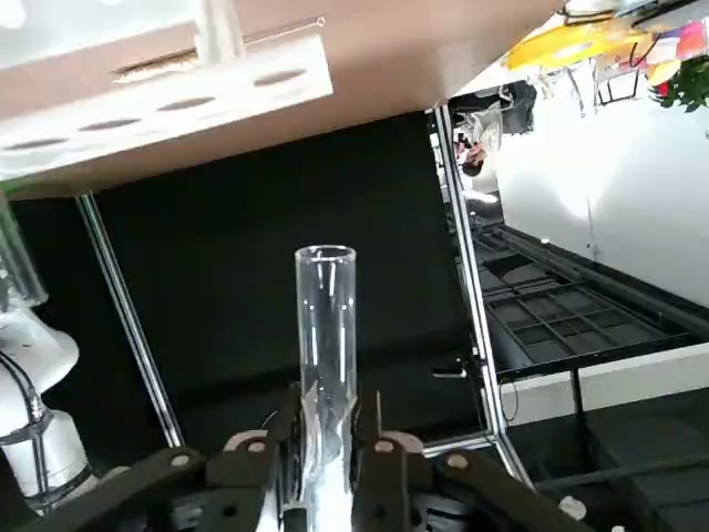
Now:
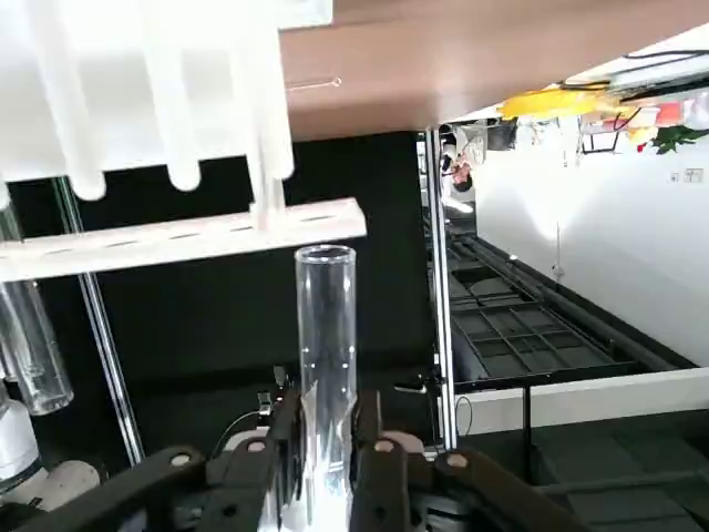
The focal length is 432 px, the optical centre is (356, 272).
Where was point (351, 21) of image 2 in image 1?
out of view
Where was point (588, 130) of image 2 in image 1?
[604, 75]
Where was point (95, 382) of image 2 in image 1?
[141, 396]
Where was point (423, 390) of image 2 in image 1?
[463, 374]
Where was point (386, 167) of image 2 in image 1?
[398, 151]
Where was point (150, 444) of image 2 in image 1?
hidden
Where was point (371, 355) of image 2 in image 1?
[406, 344]
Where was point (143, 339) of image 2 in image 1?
[179, 351]
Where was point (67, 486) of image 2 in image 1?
hidden
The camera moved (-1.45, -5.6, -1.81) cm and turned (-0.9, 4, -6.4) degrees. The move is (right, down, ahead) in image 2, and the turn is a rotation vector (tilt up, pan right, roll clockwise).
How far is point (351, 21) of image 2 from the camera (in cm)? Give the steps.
In image 1: out of view, so can't triangulate
Depth by eye: about 22.6 cm
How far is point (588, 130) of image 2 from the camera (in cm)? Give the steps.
In image 1: (604, 75)
Lens distortion: small
With the camera's turn undone = (604, 75) rotated by (0.9, -4, 6.4) degrees = (587, 101)
Disparity in y = 101 - 130 = -29 px
Pixels from centre = 101 - 272 = -171 px
Depth = (focal length * move down - pixels from centre * move ahead) / disparity = (432 * (-5.6) - (-171) * (-1.81)) / (-29) = (-2419.2 - 309.51) / (-29) = -2728.71 / (-29) = 94.1 cm
